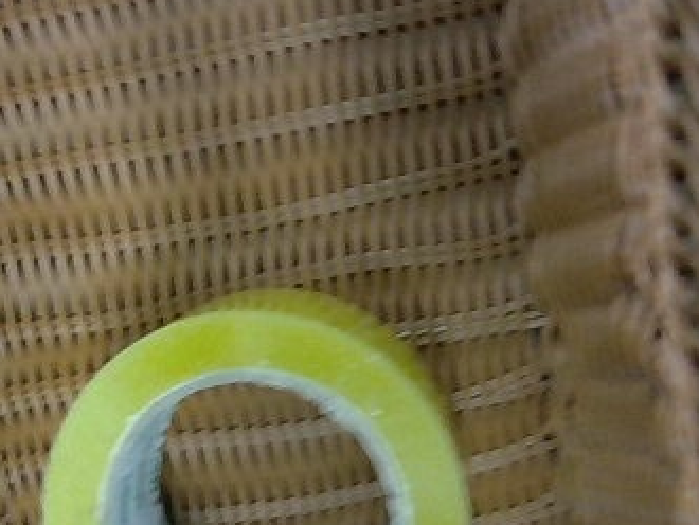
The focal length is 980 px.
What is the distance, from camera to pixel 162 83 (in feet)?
0.95

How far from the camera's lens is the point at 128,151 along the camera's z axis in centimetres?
29.0

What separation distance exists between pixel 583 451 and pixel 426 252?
2.87 inches

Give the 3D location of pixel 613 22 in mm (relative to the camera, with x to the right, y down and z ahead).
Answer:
(60, -55, 230)

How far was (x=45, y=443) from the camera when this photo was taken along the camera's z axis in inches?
11.90

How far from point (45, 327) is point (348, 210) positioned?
10.0 cm

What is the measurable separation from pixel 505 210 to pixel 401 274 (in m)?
0.04

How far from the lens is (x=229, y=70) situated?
287 mm

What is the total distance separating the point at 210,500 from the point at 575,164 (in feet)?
0.49

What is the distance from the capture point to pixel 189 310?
0.30 meters

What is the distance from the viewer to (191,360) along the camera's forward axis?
235 mm

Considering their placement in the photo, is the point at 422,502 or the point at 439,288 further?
the point at 439,288

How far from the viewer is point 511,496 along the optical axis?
0.30 metres

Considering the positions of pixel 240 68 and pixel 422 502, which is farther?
pixel 240 68

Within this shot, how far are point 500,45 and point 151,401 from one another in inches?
5.43

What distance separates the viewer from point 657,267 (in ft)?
0.75

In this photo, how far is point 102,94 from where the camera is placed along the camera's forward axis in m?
0.29

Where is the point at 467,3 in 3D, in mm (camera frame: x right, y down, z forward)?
(33, -72, 280)

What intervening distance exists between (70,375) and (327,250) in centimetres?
8.9

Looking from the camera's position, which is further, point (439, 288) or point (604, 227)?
point (439, 288)

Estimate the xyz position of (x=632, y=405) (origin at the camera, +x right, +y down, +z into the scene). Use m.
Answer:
(0.071, 0.036, 0.248)
